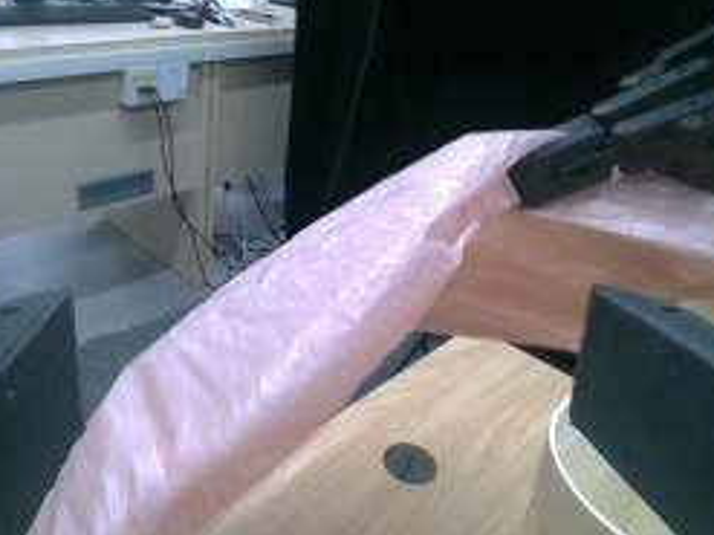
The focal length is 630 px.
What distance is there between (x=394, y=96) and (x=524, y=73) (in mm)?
309

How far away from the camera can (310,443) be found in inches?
22.70

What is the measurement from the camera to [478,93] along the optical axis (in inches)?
58.54

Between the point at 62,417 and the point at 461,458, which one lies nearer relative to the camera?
the point at 62,417

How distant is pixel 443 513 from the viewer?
53.6cm

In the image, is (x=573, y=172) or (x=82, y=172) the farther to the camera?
(x=82, y=172)

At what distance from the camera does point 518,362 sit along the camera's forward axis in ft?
2.454

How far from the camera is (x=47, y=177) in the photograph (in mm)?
1346

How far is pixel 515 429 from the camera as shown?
2.123 ft

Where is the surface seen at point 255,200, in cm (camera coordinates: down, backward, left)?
(-23.9, -223.8, 37.0)

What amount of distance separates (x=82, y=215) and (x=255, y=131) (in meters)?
0.551

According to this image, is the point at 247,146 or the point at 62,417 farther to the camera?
the point at 247,146

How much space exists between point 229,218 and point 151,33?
0.840 metres

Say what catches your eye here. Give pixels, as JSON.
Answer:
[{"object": "bag", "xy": [270, 371]}]

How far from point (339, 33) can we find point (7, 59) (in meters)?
0.722

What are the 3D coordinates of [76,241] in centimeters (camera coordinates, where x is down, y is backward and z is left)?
(-8.8, -197.1, 93.1)

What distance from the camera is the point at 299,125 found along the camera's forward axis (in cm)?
155.6

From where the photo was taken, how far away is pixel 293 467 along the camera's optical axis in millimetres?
549
